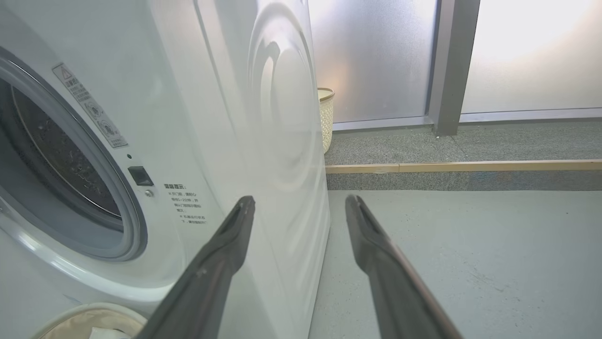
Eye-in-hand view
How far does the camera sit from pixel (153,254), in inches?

13.5

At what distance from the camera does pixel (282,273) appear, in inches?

14.7

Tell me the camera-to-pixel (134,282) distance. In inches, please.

15.8

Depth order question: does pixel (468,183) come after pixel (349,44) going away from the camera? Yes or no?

no

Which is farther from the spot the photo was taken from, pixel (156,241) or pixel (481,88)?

pixel (481,88)

